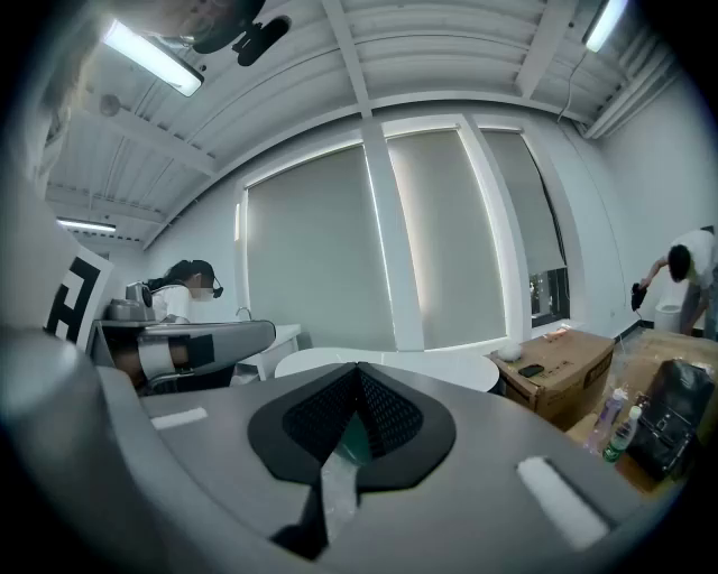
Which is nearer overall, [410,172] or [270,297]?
[410,172]

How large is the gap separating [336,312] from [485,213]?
1.557m

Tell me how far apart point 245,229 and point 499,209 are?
2.494m

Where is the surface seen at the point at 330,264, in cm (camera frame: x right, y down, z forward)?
(-25.8, -14.7, 147.6)

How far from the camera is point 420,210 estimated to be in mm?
1314

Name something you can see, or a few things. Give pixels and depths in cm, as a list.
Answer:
- bathtub [387,360]: 114.7 cm

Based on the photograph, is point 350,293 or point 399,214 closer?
point 399,214

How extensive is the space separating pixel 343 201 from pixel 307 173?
555 millimetres

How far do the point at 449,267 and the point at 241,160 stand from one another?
2339mm

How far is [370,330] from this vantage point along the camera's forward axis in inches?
55.08

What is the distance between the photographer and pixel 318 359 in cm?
106.7

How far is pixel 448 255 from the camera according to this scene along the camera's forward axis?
4.167ft

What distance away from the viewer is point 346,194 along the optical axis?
1448 millimetres

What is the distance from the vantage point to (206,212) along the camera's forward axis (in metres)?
1.702

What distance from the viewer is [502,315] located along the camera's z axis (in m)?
1.166

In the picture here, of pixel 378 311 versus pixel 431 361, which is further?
pixel 378 311

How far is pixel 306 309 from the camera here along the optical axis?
152.3 cm

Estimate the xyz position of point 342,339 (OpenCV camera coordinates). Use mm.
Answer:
(-150, 520, 1449)
